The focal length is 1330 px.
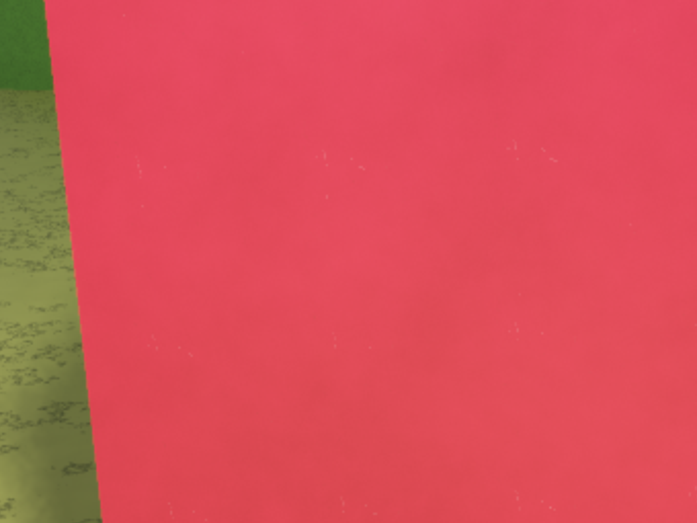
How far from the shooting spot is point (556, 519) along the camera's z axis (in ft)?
1.59

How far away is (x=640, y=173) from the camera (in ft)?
1.49

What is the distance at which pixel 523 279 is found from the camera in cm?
46.4

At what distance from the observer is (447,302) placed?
466mm

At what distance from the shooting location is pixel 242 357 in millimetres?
472
